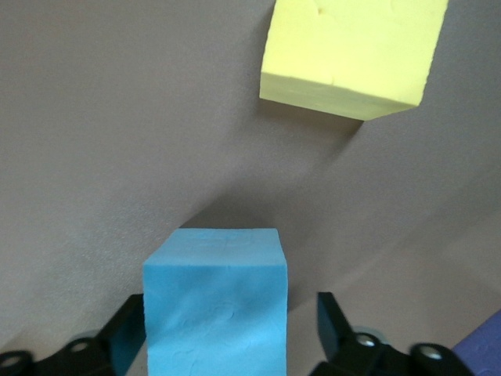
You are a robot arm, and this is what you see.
To get the light blue block at (216, 282) straight ahead of the gripper, up or down in its camera view?
Up

Determine the left-right offset of the light blue block at (216, 282) from the fingertips. Measure in cm.
Left 0.4 cm

Determine whether the purple block at (479, 350) is within 7.6 cm of the end-effector fingertips. Reply YES or NO.
NO

Let me know the depth of the light blue block at (216, 282). Measure in cm.
11.7 cm

